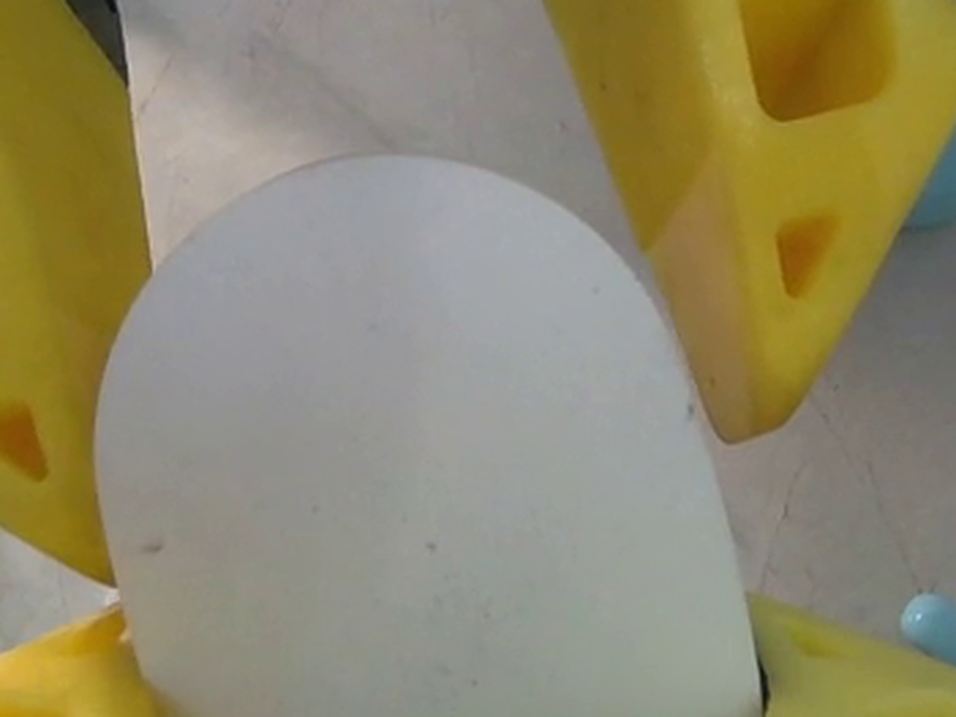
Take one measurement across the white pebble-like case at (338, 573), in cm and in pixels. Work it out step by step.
True span ~ 3.8 cm
Endpoints: (129, 619), (717, 490)
Apparent span = sqrt((717 - 129)**2 + (619 - 490)**2) = 602 px
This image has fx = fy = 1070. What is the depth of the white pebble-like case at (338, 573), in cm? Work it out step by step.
Depth = focal length * true span / apparent span = 1070 * 3.8 / 602 = 6.8 cm
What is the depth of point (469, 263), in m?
0.068
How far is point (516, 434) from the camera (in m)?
0.067
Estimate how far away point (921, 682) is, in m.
0.073
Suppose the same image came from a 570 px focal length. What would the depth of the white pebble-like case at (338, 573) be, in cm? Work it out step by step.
Depth = focal length * true span / apparent span = 570 * 3.8 / 602 = 3.6 cm
